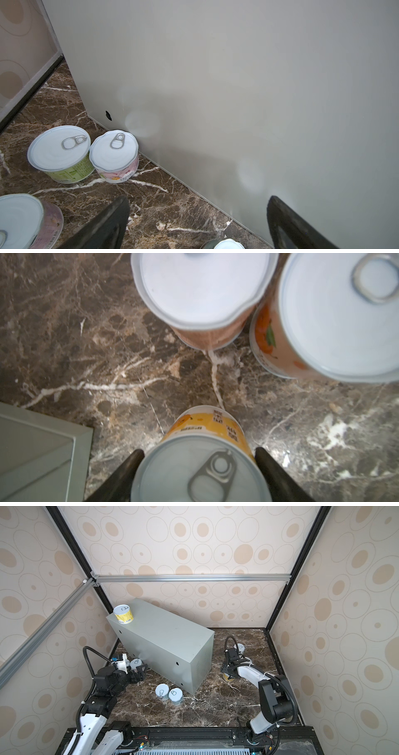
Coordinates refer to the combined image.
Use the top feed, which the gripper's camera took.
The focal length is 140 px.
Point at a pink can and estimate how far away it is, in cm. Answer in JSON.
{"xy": [114, 155], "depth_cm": 24.1}
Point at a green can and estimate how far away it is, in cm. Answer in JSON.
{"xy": [59, 150], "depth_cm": 21.9}
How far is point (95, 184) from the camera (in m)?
0.26
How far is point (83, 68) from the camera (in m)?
0.21
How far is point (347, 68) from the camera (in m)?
0.08
